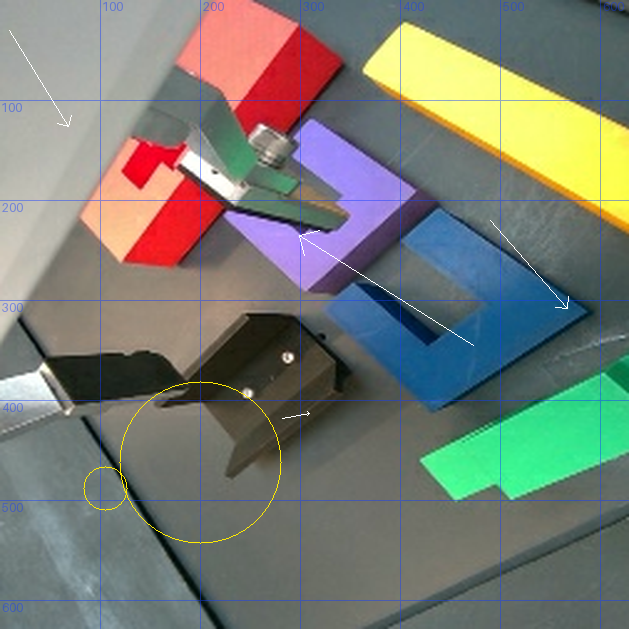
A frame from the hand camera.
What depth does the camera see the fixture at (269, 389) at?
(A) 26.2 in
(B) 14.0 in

B

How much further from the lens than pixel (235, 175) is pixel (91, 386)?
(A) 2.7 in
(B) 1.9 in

B

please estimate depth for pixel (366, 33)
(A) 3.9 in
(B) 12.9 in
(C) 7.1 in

B

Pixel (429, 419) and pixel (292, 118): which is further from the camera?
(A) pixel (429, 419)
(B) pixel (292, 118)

B

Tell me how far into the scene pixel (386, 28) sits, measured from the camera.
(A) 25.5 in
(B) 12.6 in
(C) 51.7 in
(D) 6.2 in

B

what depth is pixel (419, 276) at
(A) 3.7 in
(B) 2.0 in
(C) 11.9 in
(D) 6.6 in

C

